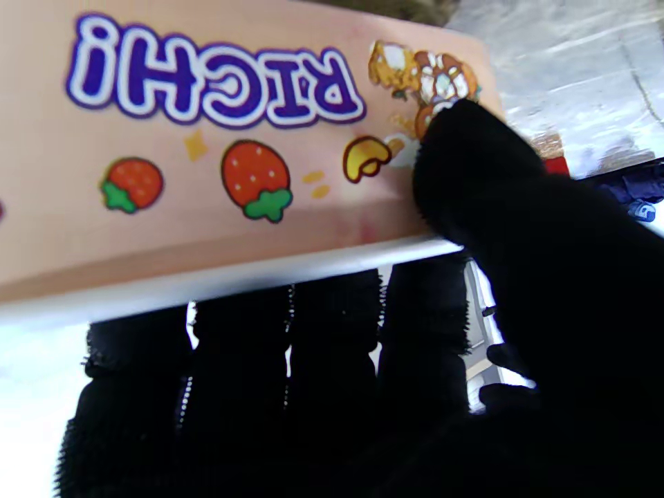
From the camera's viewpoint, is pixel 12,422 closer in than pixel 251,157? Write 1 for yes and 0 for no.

0

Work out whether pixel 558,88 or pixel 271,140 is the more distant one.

Pixel 558,88 is more distant.

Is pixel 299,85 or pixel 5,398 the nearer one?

Going with pixel 299,85.

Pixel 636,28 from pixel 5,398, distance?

Best guess: 71.3 centimetres.

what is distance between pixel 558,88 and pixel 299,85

~19.6 centimetres

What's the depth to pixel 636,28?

Depth: 16.7 centimetres.

